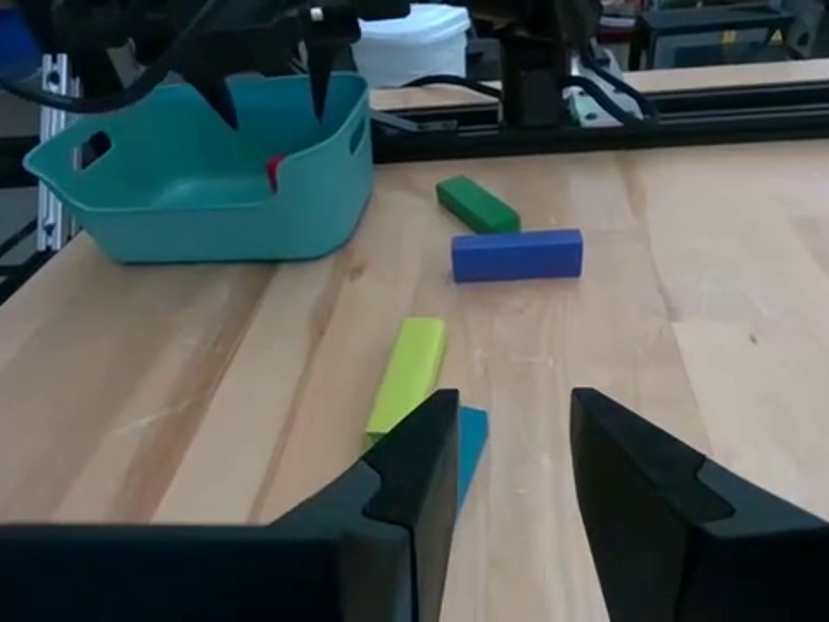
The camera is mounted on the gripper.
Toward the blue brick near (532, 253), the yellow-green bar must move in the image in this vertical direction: up.
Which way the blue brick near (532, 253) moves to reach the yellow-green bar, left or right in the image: left.
